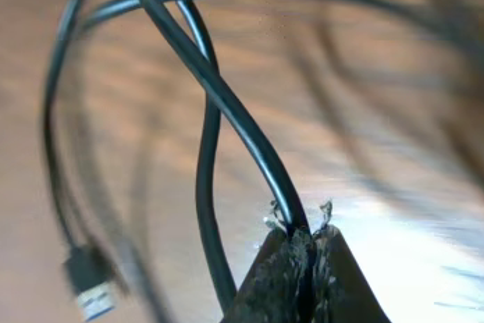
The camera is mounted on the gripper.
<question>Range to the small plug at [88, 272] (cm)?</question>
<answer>21.7</answer>
